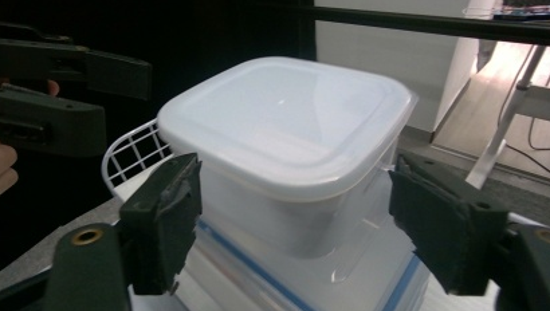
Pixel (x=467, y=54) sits 158.2 centimeters from the camera.
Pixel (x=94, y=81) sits 18.6 centimeters from the camera.
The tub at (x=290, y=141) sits 17.8 centimeters from the camera.
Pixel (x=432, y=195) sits 8.5 centimeters from the camera.
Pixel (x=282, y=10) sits 108.2 centimeters from the camera.
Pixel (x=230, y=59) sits 141.4 centimeters from the camera.
